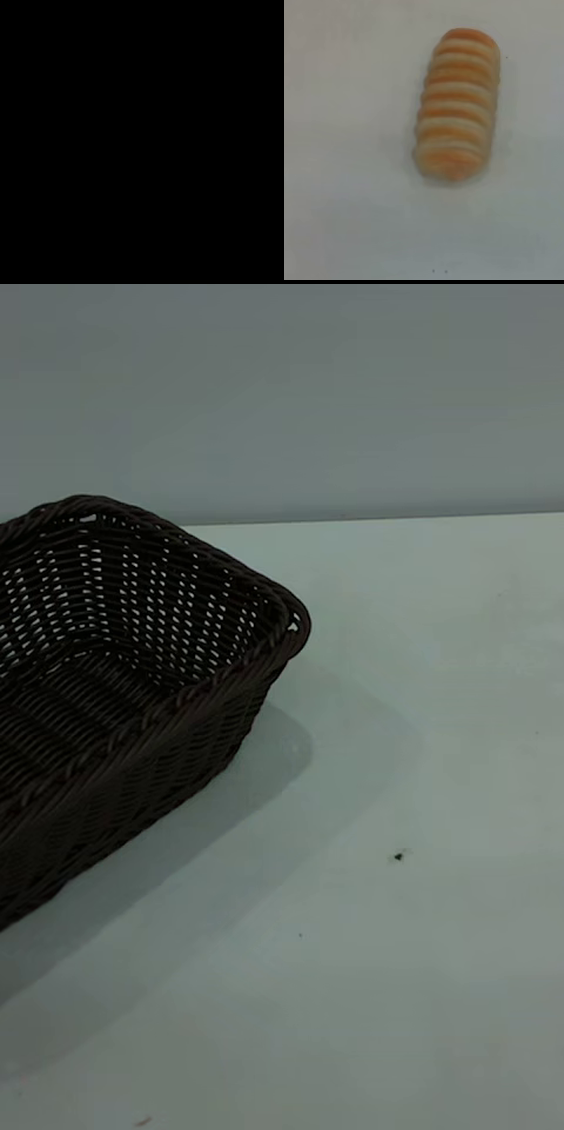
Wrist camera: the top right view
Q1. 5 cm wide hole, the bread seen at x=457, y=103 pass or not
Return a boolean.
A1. false

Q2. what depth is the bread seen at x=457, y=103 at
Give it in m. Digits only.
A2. 0.462

